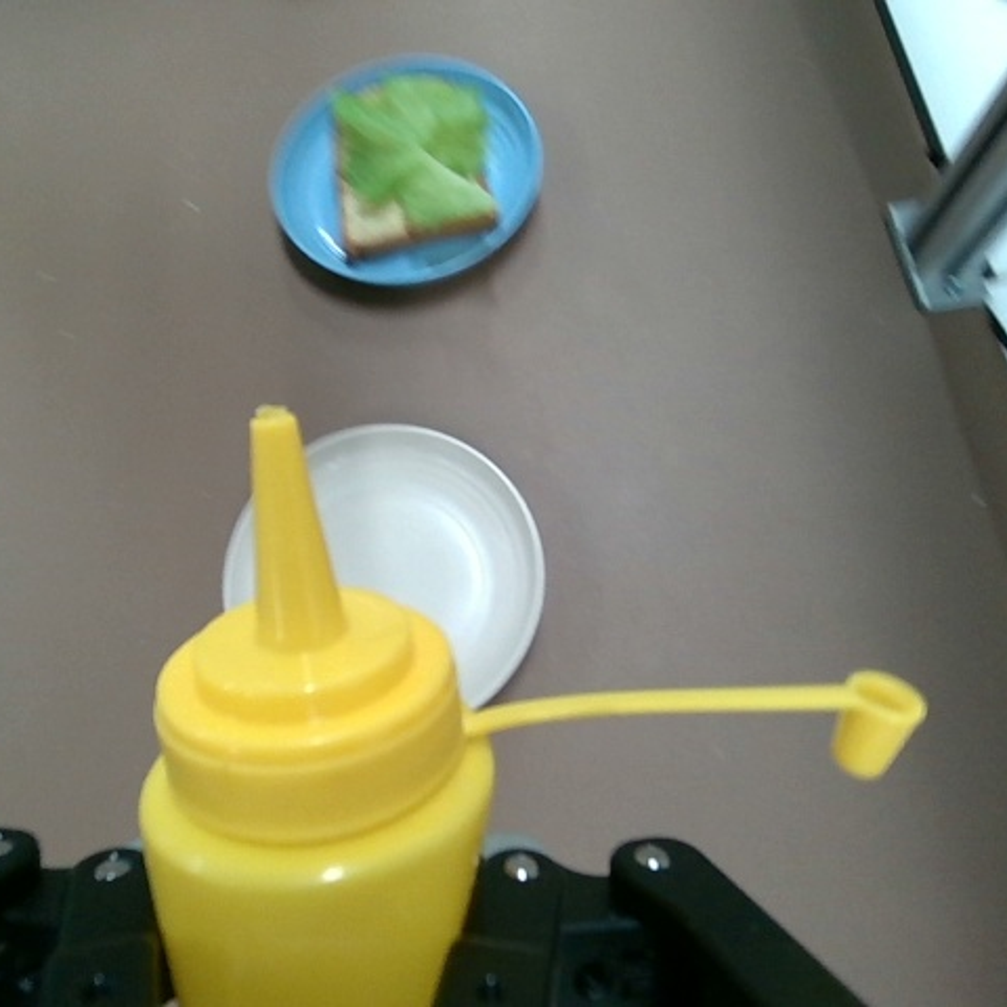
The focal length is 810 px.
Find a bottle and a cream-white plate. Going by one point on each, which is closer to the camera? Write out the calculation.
Bottle: at (317, 791), depth ≈ 9.0 cm
Cream-white plate: at (431, 529), depth ≈ 52.1 cm
Compare the depths: 9.0 < 52.1
Closer to the camera: bottle
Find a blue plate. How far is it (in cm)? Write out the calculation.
Position in the image: (305, 189)
Opposite edges: (274, 209), (539, 133)
Apparent size = sqrt((539 - 274)^2 + (209 - 133)^2) = 276 px
True size ≈ 20.0 cm
Distance from the camera = focal length * true size / apparent size = 810 * 20.0 / 276 = 58.7 cm
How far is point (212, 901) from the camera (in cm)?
9.4
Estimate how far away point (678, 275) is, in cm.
56.0
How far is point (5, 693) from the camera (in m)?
0.54
